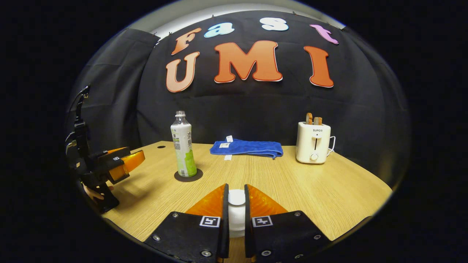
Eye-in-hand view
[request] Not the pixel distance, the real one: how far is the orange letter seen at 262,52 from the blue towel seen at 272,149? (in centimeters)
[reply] 60.4
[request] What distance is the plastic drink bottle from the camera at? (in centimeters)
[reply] 26.9
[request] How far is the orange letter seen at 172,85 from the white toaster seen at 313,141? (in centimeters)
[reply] 88.5
